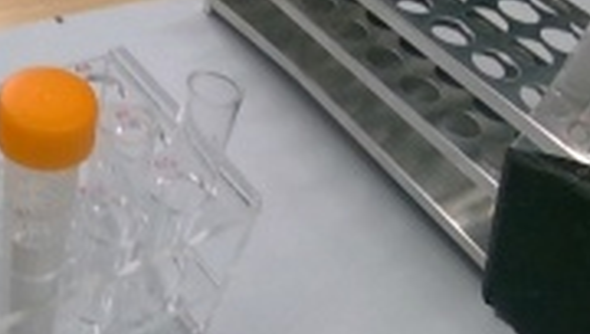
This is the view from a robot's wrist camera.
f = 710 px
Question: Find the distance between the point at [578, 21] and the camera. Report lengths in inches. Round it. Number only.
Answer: 14

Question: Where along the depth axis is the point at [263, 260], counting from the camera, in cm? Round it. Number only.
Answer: 29

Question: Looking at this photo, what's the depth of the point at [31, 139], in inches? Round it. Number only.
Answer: 5

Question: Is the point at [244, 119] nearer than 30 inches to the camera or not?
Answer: yes

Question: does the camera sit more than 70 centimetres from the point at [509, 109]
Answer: no

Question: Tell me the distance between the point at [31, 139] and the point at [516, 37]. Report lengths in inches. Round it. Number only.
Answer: 9

